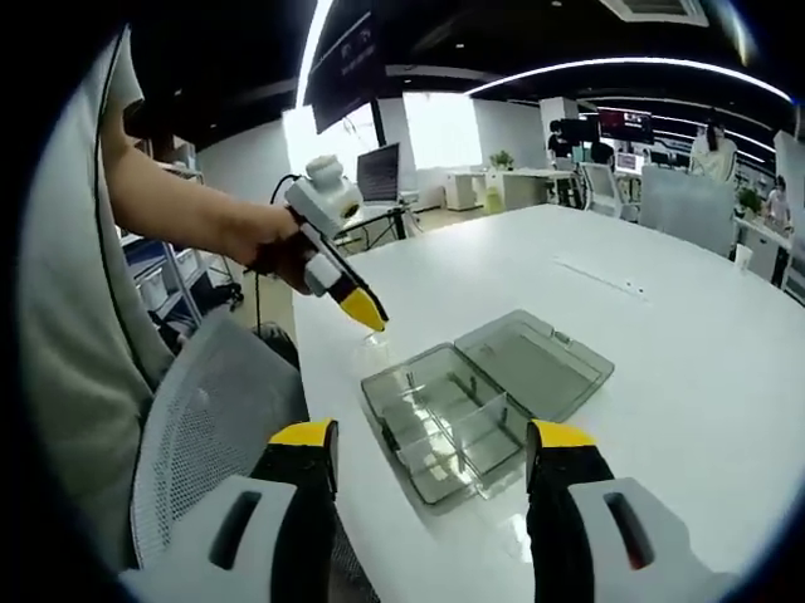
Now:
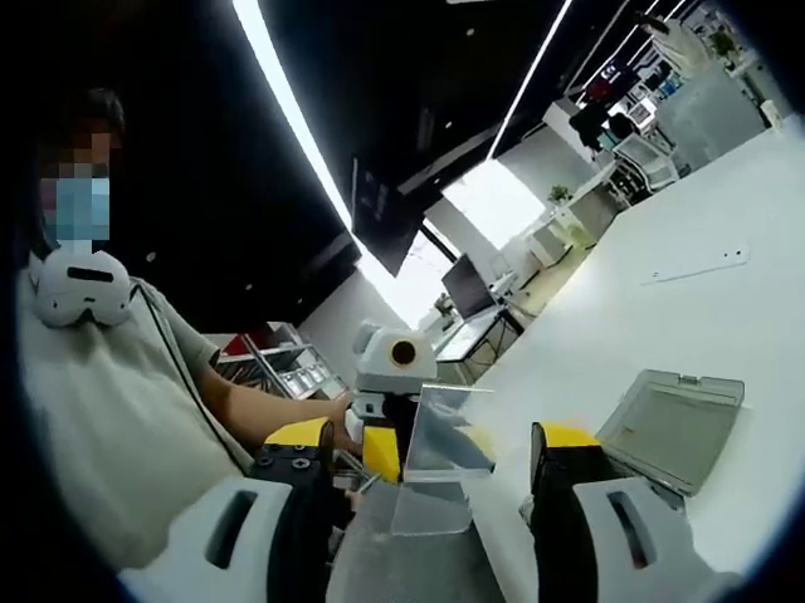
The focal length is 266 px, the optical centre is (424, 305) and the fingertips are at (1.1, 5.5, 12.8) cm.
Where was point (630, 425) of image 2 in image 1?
[492, 346]
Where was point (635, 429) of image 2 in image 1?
[496, 352]
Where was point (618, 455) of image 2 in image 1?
[478, 364]
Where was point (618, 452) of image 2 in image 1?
[478, 363]
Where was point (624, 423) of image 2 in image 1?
[486, 342]
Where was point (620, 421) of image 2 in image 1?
[483, 339]
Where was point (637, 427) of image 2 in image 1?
[497, 351]
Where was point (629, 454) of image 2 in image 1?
[487, 370]
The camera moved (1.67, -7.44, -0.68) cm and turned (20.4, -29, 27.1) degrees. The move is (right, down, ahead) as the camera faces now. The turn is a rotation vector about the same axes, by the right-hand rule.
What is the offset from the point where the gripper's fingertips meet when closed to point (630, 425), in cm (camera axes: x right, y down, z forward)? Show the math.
Match in image 1: (492, 346)
Lens distortion: too large to triangulate
Depth ≈ 21.6 cm
Right of the camera ≈ 24.1 cm
Down from the camera ≈ 14.0 cm
Offset = (right, down, depth) - fingertips = (24.1, 14.0, 21.6) - (1.1, 5.5, 12.8) = (23.0, 8.5, 8.8) cm
Between the fingers? no
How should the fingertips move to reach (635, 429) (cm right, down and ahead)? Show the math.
Match in image 1: (496, 352)
Lens distortion: too large to triangulate
Depth ≈ 20.6 cm
Right of the camera ≈ 24.2 cm
Down from the camera ≈ 14.1 cm
Offset = (right, down, depth) - fingertips = (24.2, 14.1, 20.6) - (1.1, 5.5, 12.8) = (23.1, 8.6, 7.8) cm
Between the fingers? no
